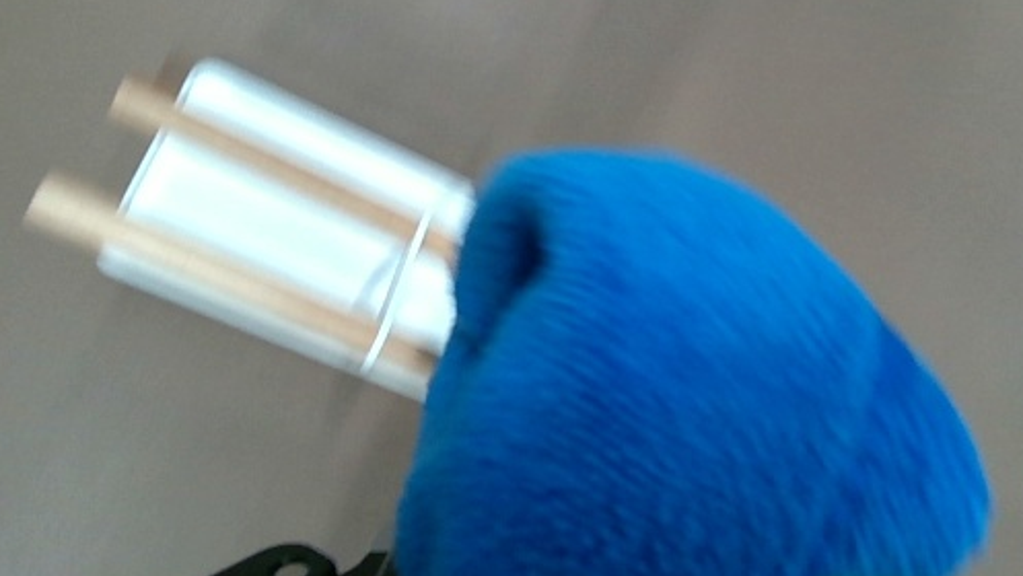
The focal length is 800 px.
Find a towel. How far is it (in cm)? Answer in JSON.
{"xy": [684, 416], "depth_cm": 9.7}
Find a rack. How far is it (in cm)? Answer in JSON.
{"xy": [280, 227], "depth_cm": 39.5}
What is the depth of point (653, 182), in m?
0.130
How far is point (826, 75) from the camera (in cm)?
48.6
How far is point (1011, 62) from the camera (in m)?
0.525
